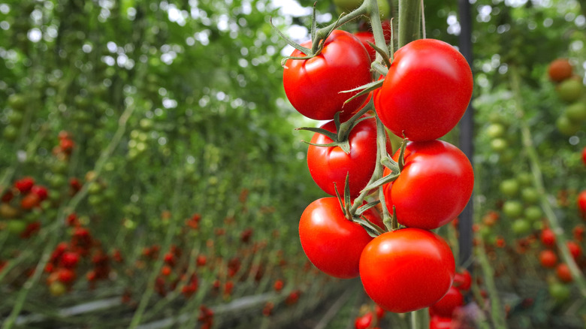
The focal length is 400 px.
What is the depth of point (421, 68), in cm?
26.1
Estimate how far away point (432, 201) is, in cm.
27.3
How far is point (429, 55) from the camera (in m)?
0.267
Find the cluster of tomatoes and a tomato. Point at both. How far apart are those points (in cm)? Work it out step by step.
Cluster of tomatoes: at (405, 173), depth ≈ 27.9 cm
Tomato: at (425, 90), depth ≈ 26.9 cm
Offset in the image plane ≈ 5.7 cm
Depth offset = 27.9 − 26.9 = 1.0 cm
Straight-line distance = √(offset in the image plane² + depth offset²) = √(5.7² + 1.0²) = 5.8 cm
